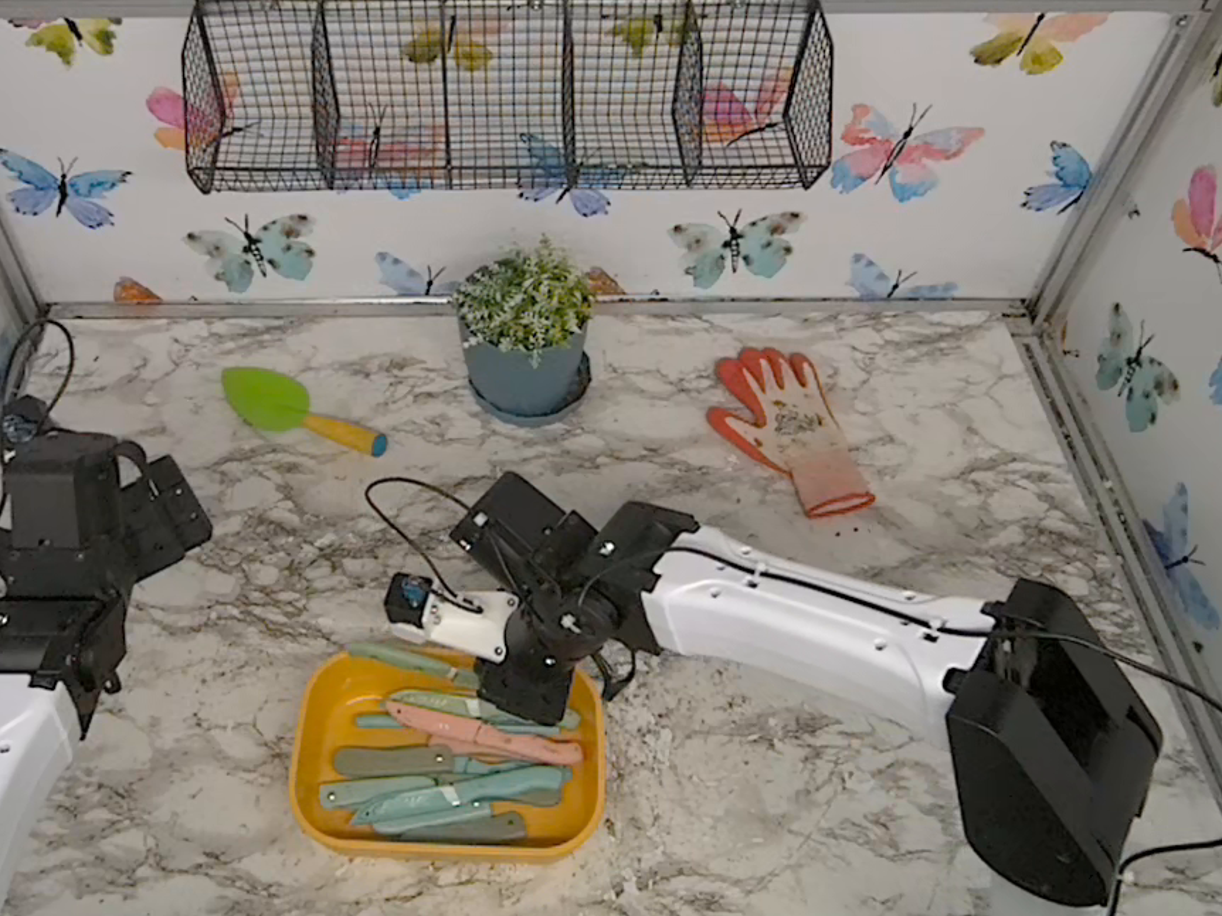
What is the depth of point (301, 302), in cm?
127.5
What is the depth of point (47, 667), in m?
0.547
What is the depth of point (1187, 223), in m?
1.025
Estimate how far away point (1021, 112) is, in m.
1.059
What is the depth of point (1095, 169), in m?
1.123
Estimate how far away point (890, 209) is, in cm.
118.0
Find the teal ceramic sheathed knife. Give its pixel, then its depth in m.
(379, 807), 0.858 m
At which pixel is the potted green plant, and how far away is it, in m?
(525, 311), 1.013 m
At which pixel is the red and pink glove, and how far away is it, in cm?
(788, 420), 110.7 cm
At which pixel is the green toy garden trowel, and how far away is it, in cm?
(278, 403), 115.3 cm
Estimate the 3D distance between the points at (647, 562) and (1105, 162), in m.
0.815
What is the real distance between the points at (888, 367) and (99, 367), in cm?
86.9
